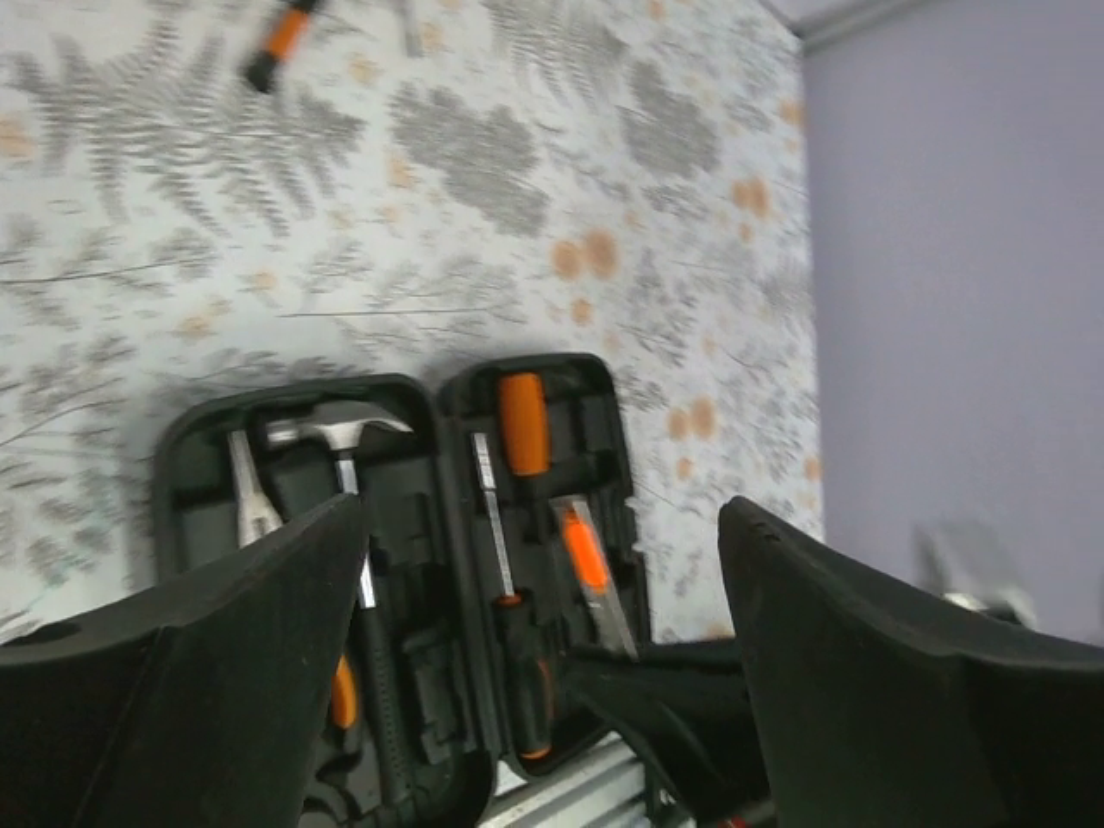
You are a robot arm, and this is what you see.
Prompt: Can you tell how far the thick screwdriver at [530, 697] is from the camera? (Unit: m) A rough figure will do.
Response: About 0.40 m from the camera.

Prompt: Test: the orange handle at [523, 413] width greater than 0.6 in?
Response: yes

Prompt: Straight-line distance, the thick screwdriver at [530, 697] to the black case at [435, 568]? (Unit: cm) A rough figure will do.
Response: approx 10 cm

